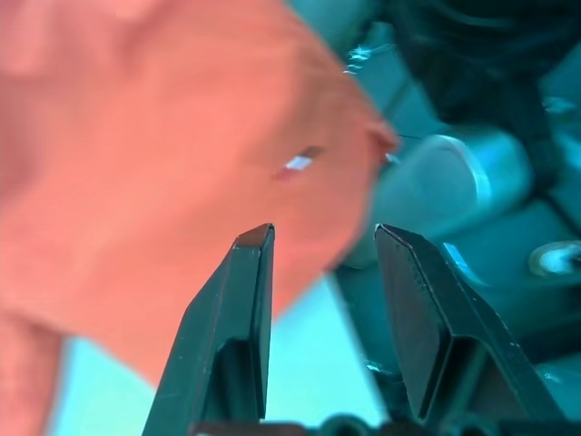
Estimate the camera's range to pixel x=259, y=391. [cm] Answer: 7.1 cm
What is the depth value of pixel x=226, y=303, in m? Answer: 0.069 m
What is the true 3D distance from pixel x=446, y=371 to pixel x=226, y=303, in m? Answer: 0.043 m
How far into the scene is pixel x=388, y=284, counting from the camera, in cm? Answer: 9.3 cm
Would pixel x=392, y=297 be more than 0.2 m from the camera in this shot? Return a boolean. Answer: False
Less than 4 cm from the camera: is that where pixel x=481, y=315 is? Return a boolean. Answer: False
